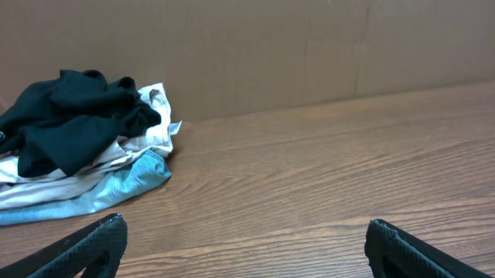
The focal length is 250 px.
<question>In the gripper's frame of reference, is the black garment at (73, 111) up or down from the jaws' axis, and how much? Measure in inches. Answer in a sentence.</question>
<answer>Move 1.8 inches down.</answer>
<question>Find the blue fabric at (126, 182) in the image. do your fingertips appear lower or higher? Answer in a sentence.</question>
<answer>In the image, the fingertips appear lower than the blue fabric at (126, 182).</answer>
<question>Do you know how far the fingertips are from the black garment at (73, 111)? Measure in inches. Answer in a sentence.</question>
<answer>I'd put it at 14.1 inches.</answer>
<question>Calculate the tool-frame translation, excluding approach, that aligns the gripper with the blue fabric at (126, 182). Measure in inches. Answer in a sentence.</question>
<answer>Move the gripper 6.9 inches to the left and 5.6 inches down.</answer>
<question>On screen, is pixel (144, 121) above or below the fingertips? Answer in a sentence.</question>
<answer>In the picture, pixel (144, 121) is above the fingertips.</answer>
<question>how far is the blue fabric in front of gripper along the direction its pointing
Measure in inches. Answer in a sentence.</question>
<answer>The blue fabric is 8.9 inches ahead.</answer>
